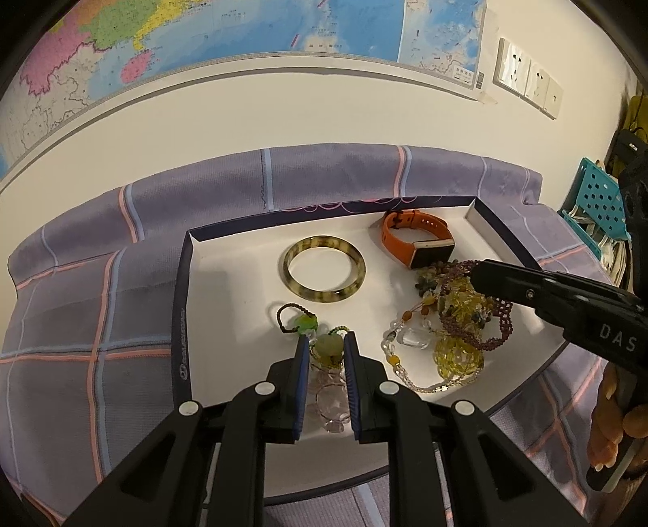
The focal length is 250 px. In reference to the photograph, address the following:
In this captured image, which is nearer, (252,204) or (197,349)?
(197,349)

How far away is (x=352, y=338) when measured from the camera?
0.376 feet

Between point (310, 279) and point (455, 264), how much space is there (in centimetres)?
12.5

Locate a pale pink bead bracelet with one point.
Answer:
(330,399)

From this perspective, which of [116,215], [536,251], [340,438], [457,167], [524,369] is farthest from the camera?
[457,167]

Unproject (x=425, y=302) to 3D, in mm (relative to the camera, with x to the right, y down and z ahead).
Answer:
(72, 16, 167)

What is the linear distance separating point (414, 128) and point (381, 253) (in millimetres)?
201

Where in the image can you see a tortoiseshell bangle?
(324, 274)

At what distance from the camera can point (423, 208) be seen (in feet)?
0.75

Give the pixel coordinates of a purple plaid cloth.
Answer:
[101, 304]

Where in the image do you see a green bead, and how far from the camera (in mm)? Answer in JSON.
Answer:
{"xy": [308, 323], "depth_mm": 153}

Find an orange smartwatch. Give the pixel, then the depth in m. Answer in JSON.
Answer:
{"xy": [417, 243], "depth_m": 0.183}

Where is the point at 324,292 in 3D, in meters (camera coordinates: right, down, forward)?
(0.000, 0.008, 0.169)

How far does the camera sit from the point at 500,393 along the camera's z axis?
0.13m

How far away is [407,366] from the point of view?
14.6 cm

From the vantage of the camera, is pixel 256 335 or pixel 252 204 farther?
pixel 252 204

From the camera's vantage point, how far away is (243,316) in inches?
6.37

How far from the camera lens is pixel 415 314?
0.550ft

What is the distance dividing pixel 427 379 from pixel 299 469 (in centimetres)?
9.5

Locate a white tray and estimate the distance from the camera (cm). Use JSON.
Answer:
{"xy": [227, 284], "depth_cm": 17.7}

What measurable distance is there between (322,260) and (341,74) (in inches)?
8.14

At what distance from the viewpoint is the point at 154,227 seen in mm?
234

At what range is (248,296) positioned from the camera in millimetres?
173
